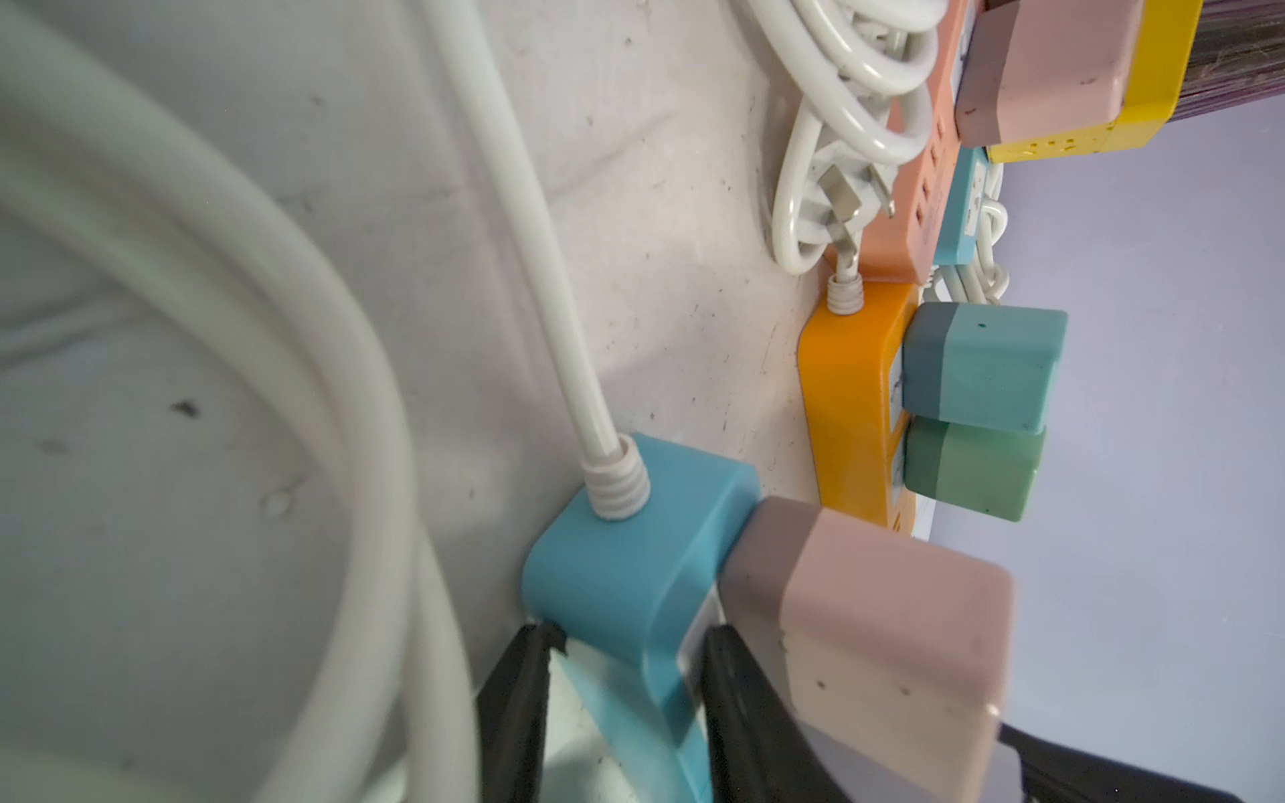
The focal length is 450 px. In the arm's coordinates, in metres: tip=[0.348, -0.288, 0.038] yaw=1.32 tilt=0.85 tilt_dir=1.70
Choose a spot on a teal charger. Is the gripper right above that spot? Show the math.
Teal charger: pixel (979, 352)
Spot straight below the gripper: (633, 650)
Gap right in the image ≈ 0.143 m
Gap up in the image ≈ 0.051 m
Image right, in the arm's axes = (cos(yaw), sin(yaw)) = (cos(1.32), sin(1.32)) = (0.248, 0.969)
Image up, in the arm's axes = (-sin(yaw), cos(yaw)) = (-0.969, 0.248)
Move = gap right · image right + gap up · image up = 0.143 · (0.248, 0.969) + 0.051 · (-0.969, 0.248) = (-0.014, 0.151) m
Goal = tip + move = (0.348, -0.288) + (-0.014, 0.151) = (0.334, -0.137) m
Distance to move = √((-0.014)² + 0.151²) = 0.152 m
Lined up (within 0.02 m)? 0.152 ≥ 0.02, so no
